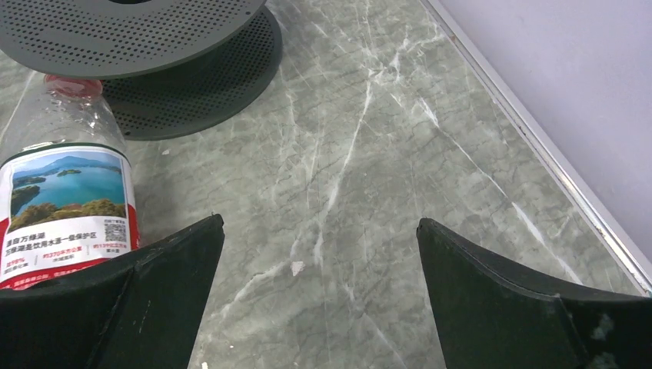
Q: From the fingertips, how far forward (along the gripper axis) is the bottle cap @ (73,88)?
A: 11.2 cm
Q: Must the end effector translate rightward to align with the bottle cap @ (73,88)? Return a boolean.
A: false
